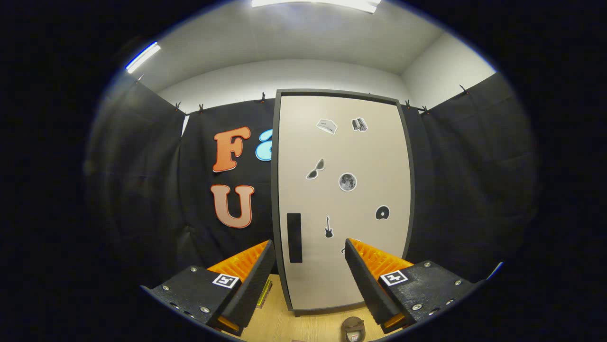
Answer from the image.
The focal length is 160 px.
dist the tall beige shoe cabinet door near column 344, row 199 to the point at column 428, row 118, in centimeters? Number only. 124.2
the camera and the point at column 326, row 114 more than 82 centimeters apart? No
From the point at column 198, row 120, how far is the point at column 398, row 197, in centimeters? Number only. 147.0
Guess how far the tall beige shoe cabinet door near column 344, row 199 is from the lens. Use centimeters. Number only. 35.0
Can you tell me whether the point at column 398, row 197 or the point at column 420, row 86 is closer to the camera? point at column 398, row 197
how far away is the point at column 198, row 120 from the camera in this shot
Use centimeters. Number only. 99.9
